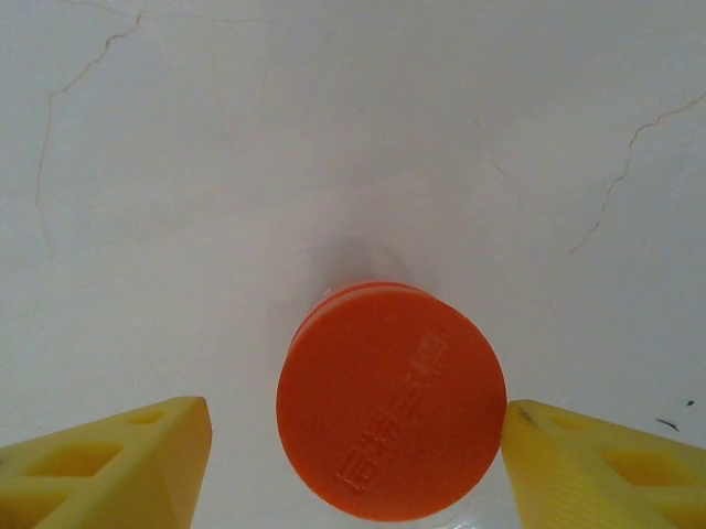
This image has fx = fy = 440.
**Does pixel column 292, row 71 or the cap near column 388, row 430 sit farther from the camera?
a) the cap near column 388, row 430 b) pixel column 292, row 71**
b

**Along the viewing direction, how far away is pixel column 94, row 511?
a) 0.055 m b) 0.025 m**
a

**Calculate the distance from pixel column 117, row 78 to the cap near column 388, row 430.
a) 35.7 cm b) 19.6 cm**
b

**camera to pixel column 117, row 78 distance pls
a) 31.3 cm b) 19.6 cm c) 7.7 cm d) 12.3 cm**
b

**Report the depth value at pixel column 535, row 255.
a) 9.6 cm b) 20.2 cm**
b

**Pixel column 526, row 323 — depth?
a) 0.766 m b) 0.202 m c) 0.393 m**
b

